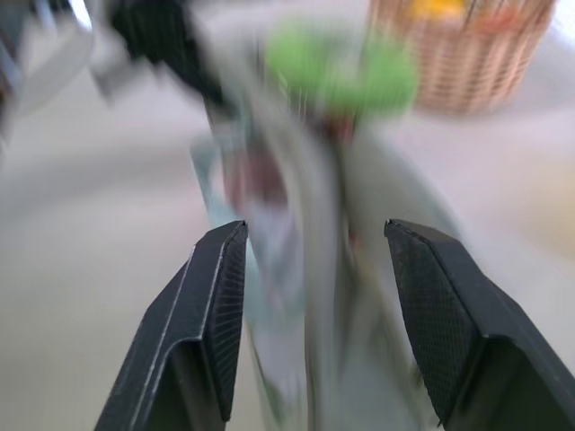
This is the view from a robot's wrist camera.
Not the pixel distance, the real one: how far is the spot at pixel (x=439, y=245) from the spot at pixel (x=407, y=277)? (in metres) ~0.013 metres.
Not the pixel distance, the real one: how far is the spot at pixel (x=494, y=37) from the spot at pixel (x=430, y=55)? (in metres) ~0.057 metres.
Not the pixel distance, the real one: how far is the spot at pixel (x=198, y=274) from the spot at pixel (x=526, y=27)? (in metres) ~0.422 metres.
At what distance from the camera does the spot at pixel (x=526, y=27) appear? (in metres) ~0.343 metres.
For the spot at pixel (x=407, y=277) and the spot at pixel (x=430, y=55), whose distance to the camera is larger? The spot at pixel (x=430, y=55).
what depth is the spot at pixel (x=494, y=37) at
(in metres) ~0.334 metres.
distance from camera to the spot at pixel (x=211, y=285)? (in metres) ~0.066 metres.
